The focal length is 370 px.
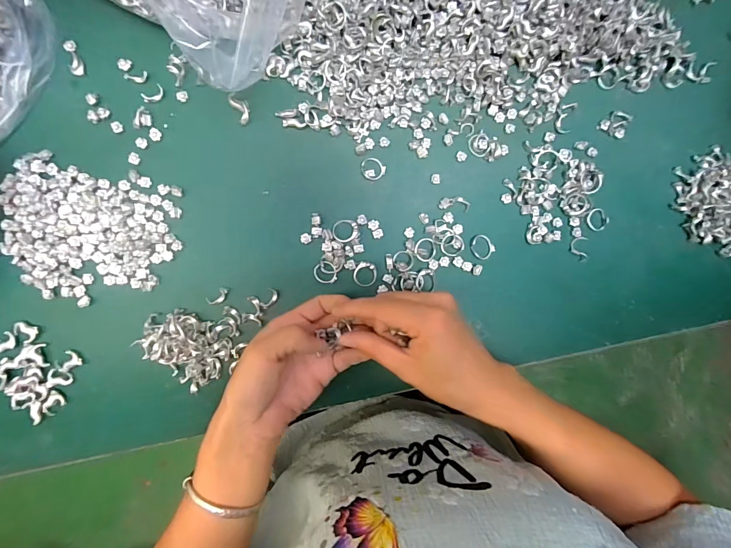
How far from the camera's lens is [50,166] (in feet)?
1.034

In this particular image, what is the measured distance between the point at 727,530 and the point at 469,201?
30.1cm

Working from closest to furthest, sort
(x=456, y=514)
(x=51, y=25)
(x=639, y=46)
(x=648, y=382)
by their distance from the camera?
(x=456, y=514) → (x=51, y=25) → (x=639, y=46) → (x=648, y=382)

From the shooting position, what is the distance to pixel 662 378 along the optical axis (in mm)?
1182

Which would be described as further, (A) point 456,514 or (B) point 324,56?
(B) point 324,56

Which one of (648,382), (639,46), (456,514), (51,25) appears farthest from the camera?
(648,382)

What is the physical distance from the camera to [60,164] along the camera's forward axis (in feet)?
1.039

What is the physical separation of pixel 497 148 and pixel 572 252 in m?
0.124

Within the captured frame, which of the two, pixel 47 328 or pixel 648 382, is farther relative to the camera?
pixel 648 382

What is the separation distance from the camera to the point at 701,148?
36.8 cm

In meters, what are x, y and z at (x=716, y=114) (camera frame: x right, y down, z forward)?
(0.353, -0.160, 0.371)

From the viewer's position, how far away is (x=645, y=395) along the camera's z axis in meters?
1.176

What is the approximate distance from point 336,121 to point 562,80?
218 millimetres

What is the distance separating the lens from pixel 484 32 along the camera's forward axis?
0.334 m

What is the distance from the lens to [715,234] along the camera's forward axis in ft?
1.195

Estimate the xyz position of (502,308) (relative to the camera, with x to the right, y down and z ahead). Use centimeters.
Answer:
(13.3, 3.4, 35.9)

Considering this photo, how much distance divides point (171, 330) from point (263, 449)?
0.420 ft

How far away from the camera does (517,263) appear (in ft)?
1.169

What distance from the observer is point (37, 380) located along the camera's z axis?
31.3cm

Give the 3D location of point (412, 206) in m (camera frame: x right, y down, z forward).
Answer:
(0.044, -0.063, 0.344)

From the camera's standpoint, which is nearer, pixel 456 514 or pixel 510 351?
pixel 456 514

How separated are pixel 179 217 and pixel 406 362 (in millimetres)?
234

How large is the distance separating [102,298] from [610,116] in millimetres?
502
